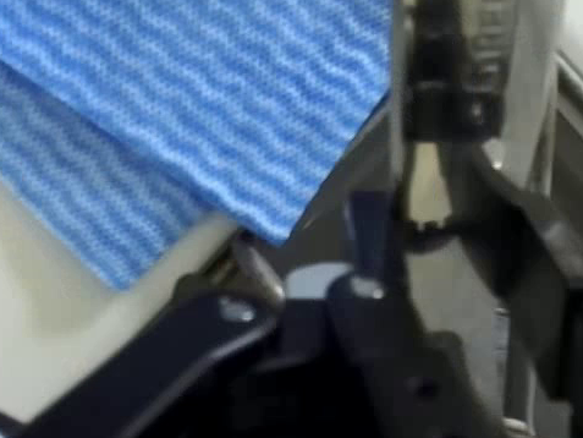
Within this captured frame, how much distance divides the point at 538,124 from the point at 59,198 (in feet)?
0.468

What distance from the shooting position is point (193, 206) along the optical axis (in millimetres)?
257

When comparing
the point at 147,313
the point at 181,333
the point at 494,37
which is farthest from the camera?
the point at 147,313

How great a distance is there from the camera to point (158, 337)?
115 millimetres

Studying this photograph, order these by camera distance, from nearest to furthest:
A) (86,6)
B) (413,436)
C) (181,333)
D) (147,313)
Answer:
1. (413,436)
2. (181,333)
3. (86,6)
4. (147,313)

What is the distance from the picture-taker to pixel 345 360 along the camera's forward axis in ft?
0.371

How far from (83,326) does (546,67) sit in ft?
0.531

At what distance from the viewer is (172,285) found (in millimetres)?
265

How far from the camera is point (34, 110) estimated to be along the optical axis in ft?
0.797

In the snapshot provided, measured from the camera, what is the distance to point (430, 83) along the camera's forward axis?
0.490 ft

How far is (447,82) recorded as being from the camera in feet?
0.489

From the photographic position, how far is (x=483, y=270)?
6.63 inches

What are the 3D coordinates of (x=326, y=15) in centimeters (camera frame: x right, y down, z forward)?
(1.0, -5.7, 24.6)

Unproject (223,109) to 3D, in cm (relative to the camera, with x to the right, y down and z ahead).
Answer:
(-1.9, -3.1, 24.8)

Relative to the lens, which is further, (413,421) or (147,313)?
(147,313)

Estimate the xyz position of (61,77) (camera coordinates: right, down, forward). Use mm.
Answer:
(-62, -38, 239)

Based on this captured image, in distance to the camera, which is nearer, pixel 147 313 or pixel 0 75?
pixel 0 75

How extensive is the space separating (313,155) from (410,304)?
0.133m

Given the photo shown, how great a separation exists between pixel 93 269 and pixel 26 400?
0.046m

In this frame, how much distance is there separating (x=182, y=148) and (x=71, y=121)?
3.1 centimetres

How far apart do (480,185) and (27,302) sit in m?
0.151

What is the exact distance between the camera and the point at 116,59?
24.0 centimetres

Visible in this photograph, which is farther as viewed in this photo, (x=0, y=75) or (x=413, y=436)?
(x=0, y=75)
